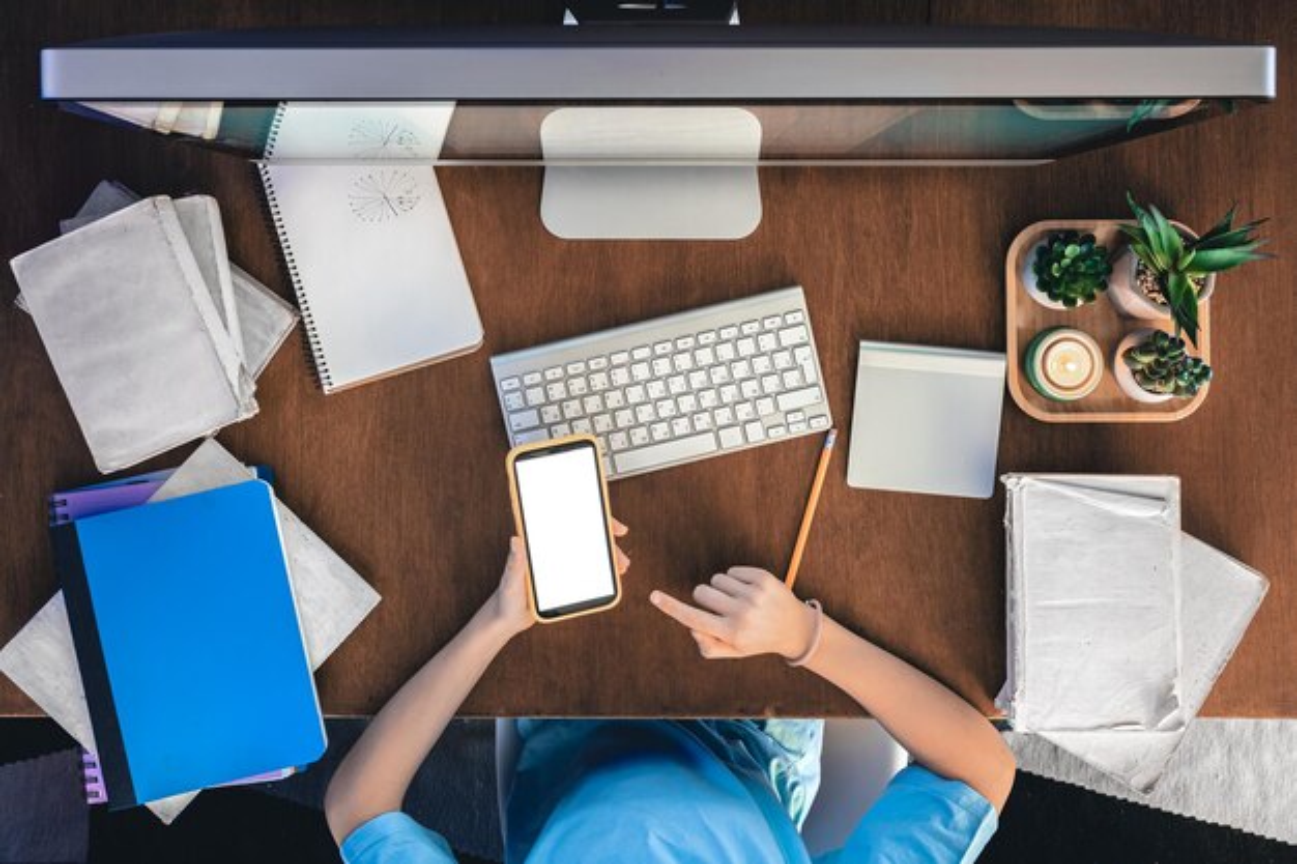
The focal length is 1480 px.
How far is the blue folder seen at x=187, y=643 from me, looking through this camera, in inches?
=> around 48 in
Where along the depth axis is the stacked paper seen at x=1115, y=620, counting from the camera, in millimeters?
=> around 1205 mm
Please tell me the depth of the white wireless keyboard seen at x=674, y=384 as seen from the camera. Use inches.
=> around 49 in
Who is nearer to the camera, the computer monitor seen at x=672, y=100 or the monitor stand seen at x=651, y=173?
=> the computer monitor
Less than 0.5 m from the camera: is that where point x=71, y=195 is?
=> no
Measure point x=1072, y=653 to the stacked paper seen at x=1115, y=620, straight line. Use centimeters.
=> around 4 cm
